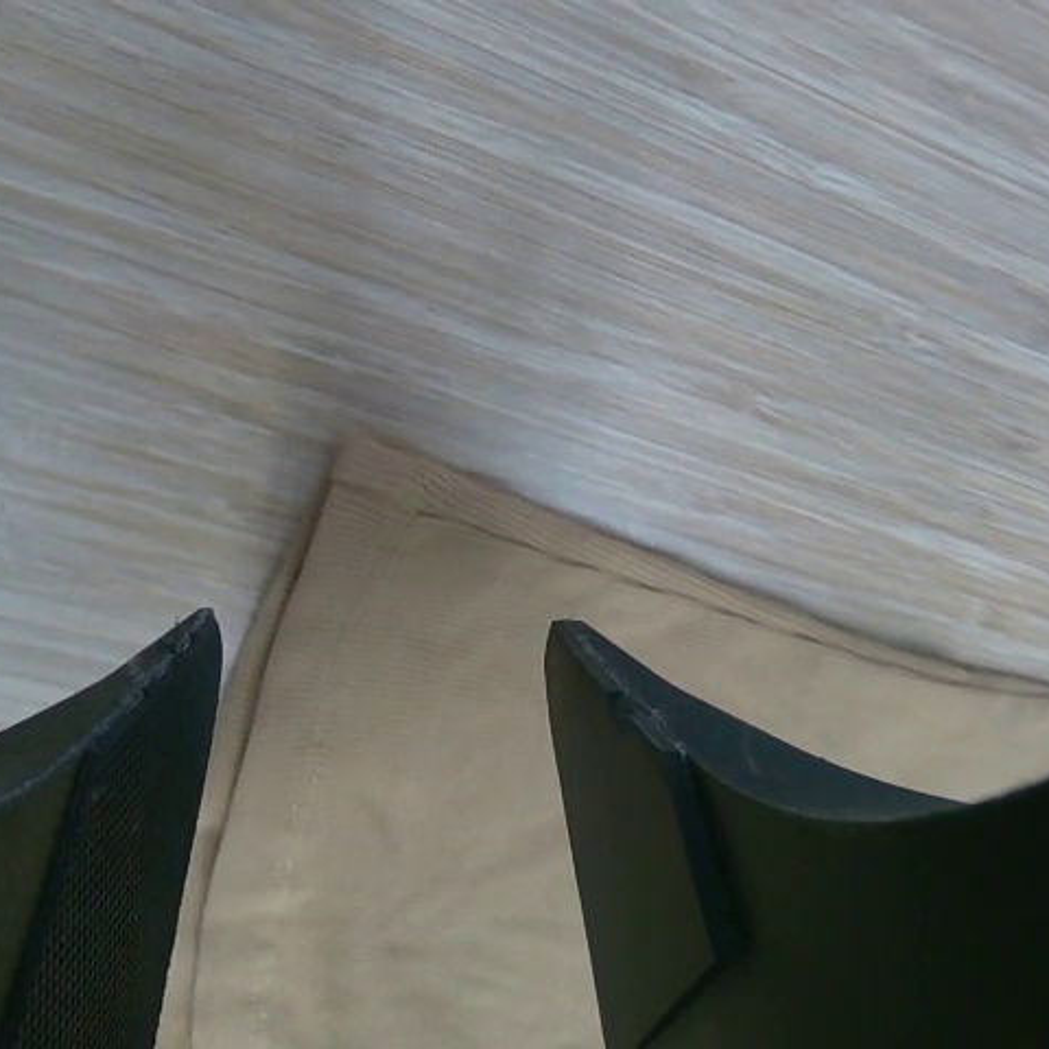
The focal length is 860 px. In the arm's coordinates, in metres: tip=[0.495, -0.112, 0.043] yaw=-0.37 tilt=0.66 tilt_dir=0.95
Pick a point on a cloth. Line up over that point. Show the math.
Cloth: at (379, 901)
Spot straight below the gripper: (366, 590)
Offset right in the image ≈ 0.002 m
Offset up in the image ≈ -0.075 m
Image right, in the arm's axes = (cos(yaw), sin(yaw)) = (cos(-0.37), sin(-0.37)) = (0.932, -0.362)
Image up, in the arm's axes = (-sin(yaw), cos(yaw)) = (0.362, 0.932)
Move = offset right × image right + offset up × image up = 0.002 × (0.932, -0.362) + (-0.075) × (0.362, 0.932) = (-0.025, -0.071) m
Goal = tip + move = (0.495, -0.112) + (-0.025, -0.071) = (0.470, -0.183) m
Distance to move = √((-0.025)² + (-0.071)²) = 0.075 m
Lined up to begin with (within 0.02 m)? 0.075 ≥ 0.02, so no
